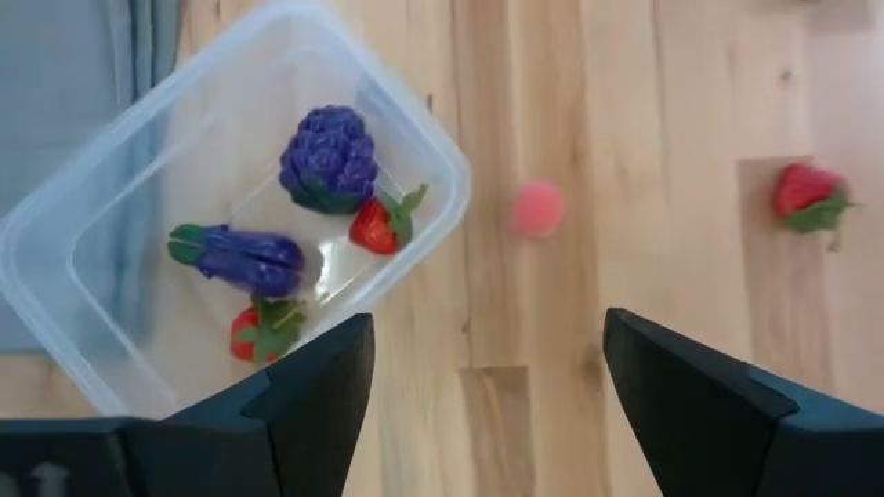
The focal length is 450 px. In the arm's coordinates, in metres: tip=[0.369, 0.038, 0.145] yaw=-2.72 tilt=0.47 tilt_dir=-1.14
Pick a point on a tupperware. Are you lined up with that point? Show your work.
Tupperware: at (125, 312)
Where the gripper would land: (466, 318)
Offset right in the picture ≈ -0.186 m
Offset up in the picture ≈ 0.003 m
Picture right, in the arm's axes = (cos(yaw), sin(yaw)) = (cos(-2.72), sin(-2.72)) = (-0.912, -0.409)
Picture up, in the arm's axes = (-sin(yaw), cos(yaw)) = (0.409, -0.912)
Move = offset right * picture right + offset up * picture up = -0.186 * (-0.912, -0.409) + 0.003 * (0.409, -0.912) = (0.171, 0.073) m
New position = tip + move = (0.369, 0.038) + (0.171, 0.073) = (0.540, 0.111) m
Distance to move = sqrt(0.171^2 + 0.073^2) = 0.186 m
Lined up (within 0.02 m)? 0.186 >= 0.02, so no
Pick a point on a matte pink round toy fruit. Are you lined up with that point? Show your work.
Matte pink round toy fruit: at (539, 213)
Where the gripper would land: (466, 318)
Offset right in the picture ≈ 0.040 m
Offset up in the picture ≈ 0.057 m
Picture right, in the arm's axes = (cos(yaw), sin(yaw)) = (cos(-2.72), sin(-2.72)) = (-0.912, -0.409)
Picture up, in the arm's axes = (-sin(yaw), cos(yaw)) = (0.409, -0.912)
Move = offset right * picture right + offset up * picture up = 0.040 * (-0.912, -0.409) + 0.057 * (0.409, -0.912) = (-0.013, -0.068) m
New position = tip + move = (0.369, 0.038) + (-0.013, -0.068) = (0.356, -0.030) m
Distance to move = sqrt((-0.013)^2 + (-0.068)^2) = 0.069 m
Lined up (within 0.02 m)? 0.069 >= 0.02, so no
